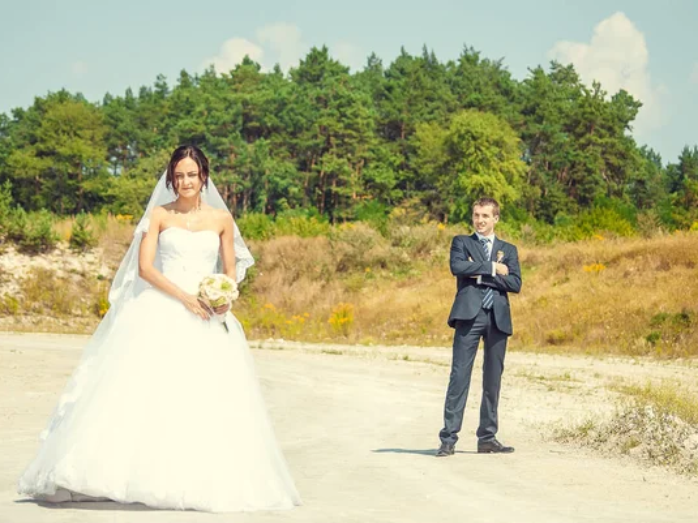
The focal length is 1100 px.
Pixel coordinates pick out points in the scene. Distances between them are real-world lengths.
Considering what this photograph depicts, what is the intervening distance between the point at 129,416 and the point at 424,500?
2433mm

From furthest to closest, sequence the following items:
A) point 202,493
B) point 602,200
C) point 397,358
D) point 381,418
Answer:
1. point 602,200
2. point 397,358
3. point 381,418
4. point 202,493

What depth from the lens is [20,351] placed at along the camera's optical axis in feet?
85.5

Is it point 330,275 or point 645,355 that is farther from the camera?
point 330,275

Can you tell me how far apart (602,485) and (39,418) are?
8.22 m

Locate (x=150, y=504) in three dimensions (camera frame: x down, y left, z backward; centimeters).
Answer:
(172, 141, -780)

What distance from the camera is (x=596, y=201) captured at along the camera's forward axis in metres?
77.0

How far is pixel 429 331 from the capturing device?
36825 mm

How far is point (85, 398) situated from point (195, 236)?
158cm

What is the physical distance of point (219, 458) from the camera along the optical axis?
8.12 m

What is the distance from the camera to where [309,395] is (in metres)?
18.5

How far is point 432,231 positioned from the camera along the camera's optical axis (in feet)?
171

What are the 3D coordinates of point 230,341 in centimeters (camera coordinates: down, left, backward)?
(64, 95, -883)

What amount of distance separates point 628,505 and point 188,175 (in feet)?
14.5

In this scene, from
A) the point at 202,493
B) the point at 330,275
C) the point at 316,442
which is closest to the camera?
the point at 202,493

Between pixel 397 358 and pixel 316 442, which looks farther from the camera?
pixel 397 358

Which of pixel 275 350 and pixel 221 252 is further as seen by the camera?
pixel 275 350

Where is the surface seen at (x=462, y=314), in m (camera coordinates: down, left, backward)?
(0.54, -1.15, -11.17)

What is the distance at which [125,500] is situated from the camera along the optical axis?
777 centimetres

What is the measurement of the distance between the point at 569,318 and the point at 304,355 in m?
9.98

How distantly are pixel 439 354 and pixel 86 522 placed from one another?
22704 millimetres

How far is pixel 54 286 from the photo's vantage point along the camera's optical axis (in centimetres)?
4573

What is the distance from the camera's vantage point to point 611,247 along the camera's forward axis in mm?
41871
